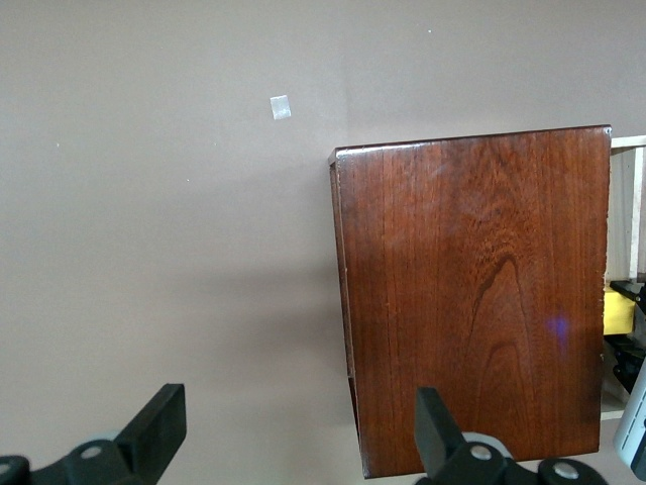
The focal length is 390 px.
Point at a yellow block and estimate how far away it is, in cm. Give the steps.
Position in the image: (618, 307)
Opposite edges: (618, 332), (619, 294)
Apparent size = √((619 - 618)² + (332 - 294)²) = 38 px
Real size ≈ 4.3 cm
Depth = focal length · real size / apparent size = 390 · 4.3 / 38 = 44.1 cm
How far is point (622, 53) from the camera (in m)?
0.543
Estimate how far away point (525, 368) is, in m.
0.395
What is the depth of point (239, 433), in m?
0.624
